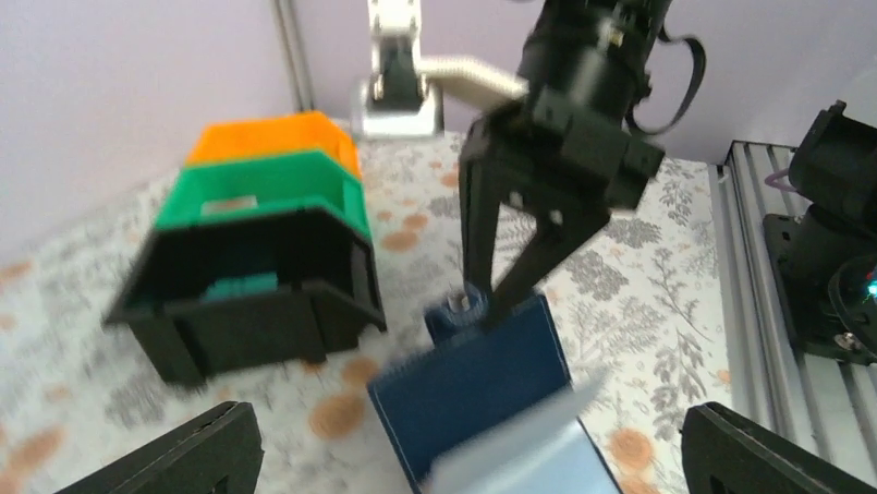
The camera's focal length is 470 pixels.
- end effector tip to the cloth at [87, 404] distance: 15.2 inches
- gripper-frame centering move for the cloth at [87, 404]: left by 11.2 inches, then down by 6.8 inches
